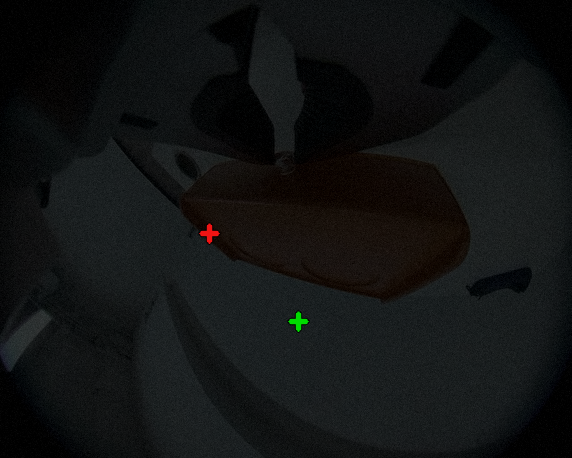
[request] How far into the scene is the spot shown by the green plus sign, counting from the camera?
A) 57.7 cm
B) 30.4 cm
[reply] A
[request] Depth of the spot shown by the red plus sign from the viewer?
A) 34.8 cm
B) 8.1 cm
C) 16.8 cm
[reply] C
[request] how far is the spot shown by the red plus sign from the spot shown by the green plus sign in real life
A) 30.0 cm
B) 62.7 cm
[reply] B
